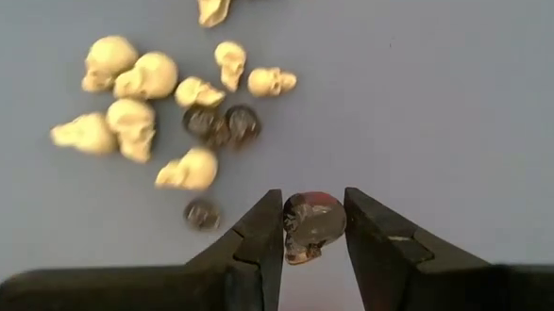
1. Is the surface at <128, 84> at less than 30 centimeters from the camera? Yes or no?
yes
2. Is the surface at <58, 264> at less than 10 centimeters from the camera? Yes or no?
no
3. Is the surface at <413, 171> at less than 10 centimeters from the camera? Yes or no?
no
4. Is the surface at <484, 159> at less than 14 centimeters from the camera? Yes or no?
no
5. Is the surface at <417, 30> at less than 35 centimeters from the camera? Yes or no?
yes
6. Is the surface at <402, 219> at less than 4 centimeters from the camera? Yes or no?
no
